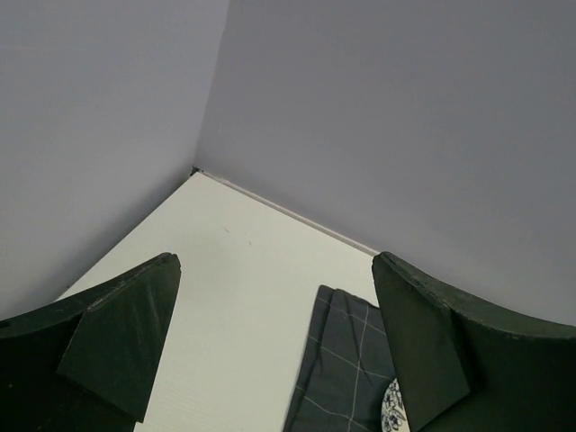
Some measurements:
Give me the depth of the spot at x=263, y=286.
[A] 30.6 cm
[B] 59.4 cm
[C] 15.8 cm
[D] 8.1 cm
[B] 59.4 cm
So how far is the spot at x=243, y=128 from the spot at x=363, y=161?
[A] 25.3 cm
[B] 7.6 cm
[C] 13.8 cm
[D] 4.1 cm
[A] 25.3 cm
How far are the spot at x=220, y=236 and the spot at x=427, y=165 from each other?
[A] 41.2 cm
[B] 9.1 cm
[C] 19.4 cm
[D] 4.3 cm
[A] 41.2 cm
Camera-to-spot at x=498, y=90 range?
[A] 14.2 cm
[B] 35.9 cm
[C] 56.9 cm
[D] 22.6 cm
[C] 56.9 cm
Distance of the spot at x=427, y=165 from the lens?
[A] 97.7 cm
[B] 66.7 cm
[B] 66.7 cm
The spot at x=243, y=128 — depth?
[A] 72.6 cm
[B] 39.3 cm
[A] 72.6 cm
Depth to the spot at x=220, y=236, please.
[A] 64.9 cm
[B] 29.9 cm
[A] 64.9 cm
